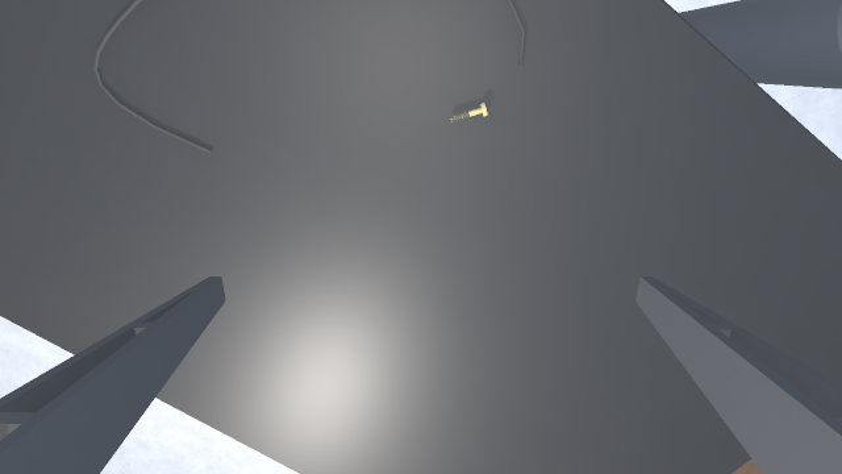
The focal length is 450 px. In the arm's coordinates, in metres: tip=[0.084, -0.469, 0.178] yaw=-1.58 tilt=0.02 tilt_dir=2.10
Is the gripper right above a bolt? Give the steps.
Bolt: at (471, 112)
Where the gripper would land: (434, 136)
Error right in the image: about 0.027 m
Error up in the image: about 0.019 m
Image right, in the arm's axes = (cos(yaw), sin(yaw)) = (cos(-1.58), sin(-1.58)) = (-0.009, -1.000)
Image up, in the arm's axes = (-sin(yaw), cos(yaw)) = (1.000, -0.009)
Move = error right * image right + error up * image up = 0.027 * (-0.009, -1.000) + 0.019 * (1.000, -0.009) = (0.019, -0.027) m
Target = tip + move = (0.084, -0.469) + (0.019, -0.027) = (0.103, -0.496) m
Length of the move = sqrt(0.019^2 + (-0.027)^2) = 0.033 m
Lined up (within 0.02 m)? 0.033 >= 0.02, so no
